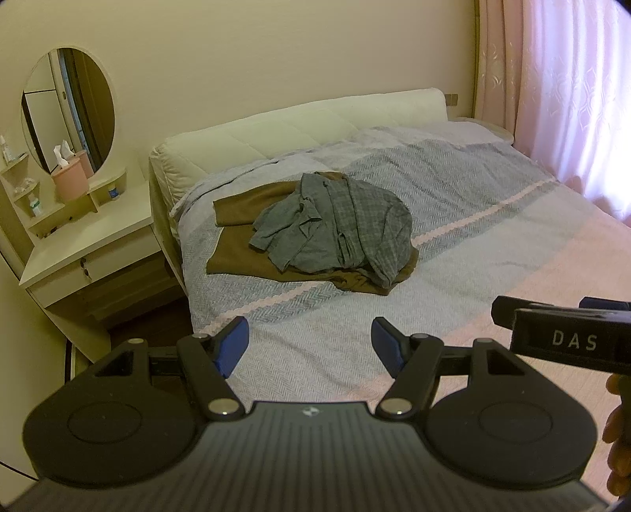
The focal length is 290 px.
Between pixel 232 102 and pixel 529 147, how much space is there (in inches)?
66.17

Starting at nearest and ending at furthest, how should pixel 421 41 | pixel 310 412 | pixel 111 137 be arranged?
pixel 310 412, pixel 111 137, pixel 421 41

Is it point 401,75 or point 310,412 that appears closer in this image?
point 310,412

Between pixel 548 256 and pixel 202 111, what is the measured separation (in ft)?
4.162

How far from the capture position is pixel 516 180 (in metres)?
0.940

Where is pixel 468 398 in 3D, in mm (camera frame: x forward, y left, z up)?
(61, -38, -34)

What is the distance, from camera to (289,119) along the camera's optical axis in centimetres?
105.5

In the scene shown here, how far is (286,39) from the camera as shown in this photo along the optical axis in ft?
3.109

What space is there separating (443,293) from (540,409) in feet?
2.149

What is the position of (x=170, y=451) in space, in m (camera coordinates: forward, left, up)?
(0.046, 0.028, -0.038)

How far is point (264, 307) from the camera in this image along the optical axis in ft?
2.178

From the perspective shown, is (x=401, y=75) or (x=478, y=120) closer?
(x=401, y=75)

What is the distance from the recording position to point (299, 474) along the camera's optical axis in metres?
0.044

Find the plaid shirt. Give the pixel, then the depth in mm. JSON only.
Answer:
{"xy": [338, 225], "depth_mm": 697}

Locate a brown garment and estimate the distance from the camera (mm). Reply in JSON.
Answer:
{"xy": [244, 236], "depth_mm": 742}

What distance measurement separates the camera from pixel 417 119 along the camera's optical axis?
49.76 inches

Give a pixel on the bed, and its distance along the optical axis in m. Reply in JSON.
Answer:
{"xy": [492, 221], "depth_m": 0.827}

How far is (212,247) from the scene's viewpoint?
2.435ft

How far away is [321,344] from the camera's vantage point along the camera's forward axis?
590 millimetres

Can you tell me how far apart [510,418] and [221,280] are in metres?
0.708
